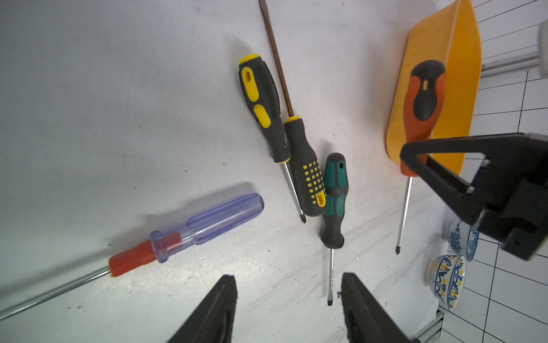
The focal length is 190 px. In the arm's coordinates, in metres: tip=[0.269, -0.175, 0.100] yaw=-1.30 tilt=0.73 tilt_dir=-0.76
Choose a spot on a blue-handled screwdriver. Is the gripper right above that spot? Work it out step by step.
Blue-handled screwdriver: pixel (207, 220)
Going straight down, the gripper lands at: (227, 232)
Gap right in the picture ≈ -0.013 m
Gap up in the picture ≈ 0.012 m
Picture right, in the arm's axes = (cos(yaw), sin(yaw)) = (cos(-1.30), sin(-1.30)) = (0.267, -0.964)
Picture up, in the arm's axes = (-sin(yaw), cos(yaw)) = (0.964, 0.267)
Move = gap right × picture right + gap up × picture up = -0.013 × (0.267, -0.964) + 0.012 × (0.964, 0.267) = (0.008, 0.016) m
New position = tip + move = (0.269, -0.175) + (0.008, 0.016) = (0.277, -0.159) m
Distance to move = √(0.008² + 0.016²) = 0.018 m
Lined up (within 0.02 m)? 0.018 < 0.02, so yes
